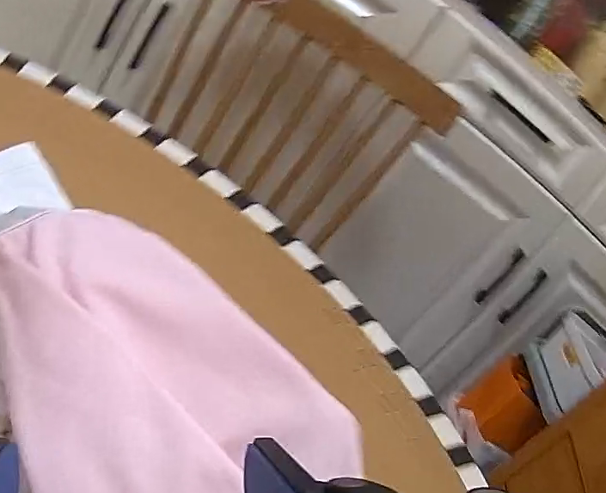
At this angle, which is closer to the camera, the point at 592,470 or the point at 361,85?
the point at 592,470

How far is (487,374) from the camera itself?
1184 millimetres

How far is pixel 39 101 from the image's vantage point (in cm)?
51.6

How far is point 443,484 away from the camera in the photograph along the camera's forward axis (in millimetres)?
479

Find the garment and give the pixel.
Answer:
[149,397]

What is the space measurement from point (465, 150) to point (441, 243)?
18.8 centimetres

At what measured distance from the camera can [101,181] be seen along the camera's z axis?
0.484m

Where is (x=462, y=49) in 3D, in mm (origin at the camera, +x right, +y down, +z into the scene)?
(288, -337, 1065)

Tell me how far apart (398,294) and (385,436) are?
824mm

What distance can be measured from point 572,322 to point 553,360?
0.099 metres

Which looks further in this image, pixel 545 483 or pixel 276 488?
pixel 545 483

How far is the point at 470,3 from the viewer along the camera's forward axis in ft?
3.610

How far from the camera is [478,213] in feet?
3.934

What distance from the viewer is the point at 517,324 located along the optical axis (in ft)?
4.267

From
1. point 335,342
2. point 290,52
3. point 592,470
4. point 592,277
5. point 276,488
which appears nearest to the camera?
point 276,488

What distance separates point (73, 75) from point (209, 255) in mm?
766

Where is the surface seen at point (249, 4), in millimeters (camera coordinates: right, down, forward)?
(-69, -383, 979)

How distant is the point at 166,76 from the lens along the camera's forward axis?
1102mm
